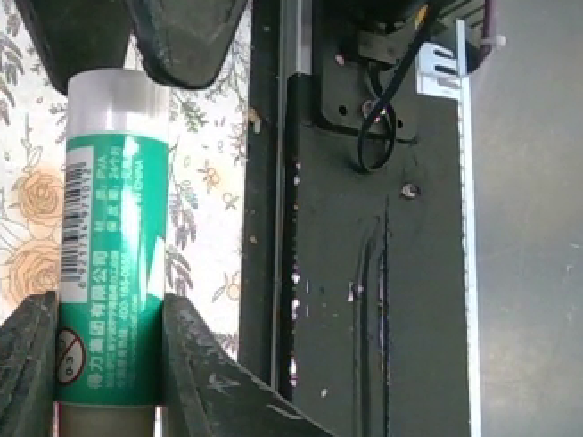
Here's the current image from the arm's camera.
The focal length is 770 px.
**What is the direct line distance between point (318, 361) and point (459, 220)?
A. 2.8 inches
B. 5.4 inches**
B.

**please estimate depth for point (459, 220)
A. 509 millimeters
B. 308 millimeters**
A.

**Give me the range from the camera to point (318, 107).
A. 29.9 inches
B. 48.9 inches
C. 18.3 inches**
C.

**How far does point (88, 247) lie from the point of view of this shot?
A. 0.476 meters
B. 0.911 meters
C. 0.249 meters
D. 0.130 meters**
D.

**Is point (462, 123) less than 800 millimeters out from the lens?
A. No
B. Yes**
B.

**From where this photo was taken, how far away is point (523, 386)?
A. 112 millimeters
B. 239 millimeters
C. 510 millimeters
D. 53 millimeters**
C.

